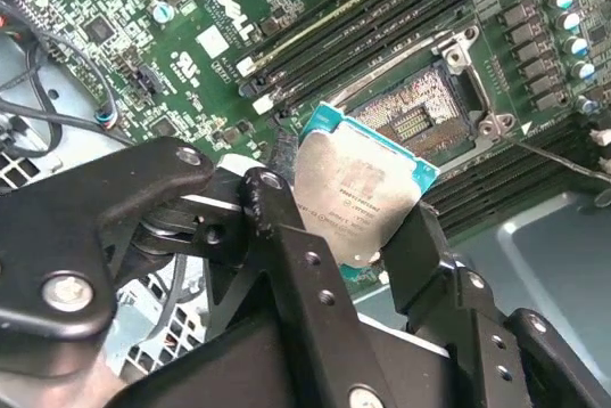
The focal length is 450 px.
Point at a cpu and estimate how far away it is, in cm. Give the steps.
Location: (357, 196)
Edge pixels: (297, 150), (397, 227)
Size in the image = √((397 - 297)² + (227 - 150)²) = 126 px
True size ≈ 4.2 cm
Depth = focal length × true size / size in the image = 450 × 4.2 / 126 = 15.0 cm
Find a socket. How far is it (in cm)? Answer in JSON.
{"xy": [418, 117], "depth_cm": 25.4}
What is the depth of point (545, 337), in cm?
10.7
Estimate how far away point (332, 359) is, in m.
0.066
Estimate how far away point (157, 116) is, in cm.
25.4
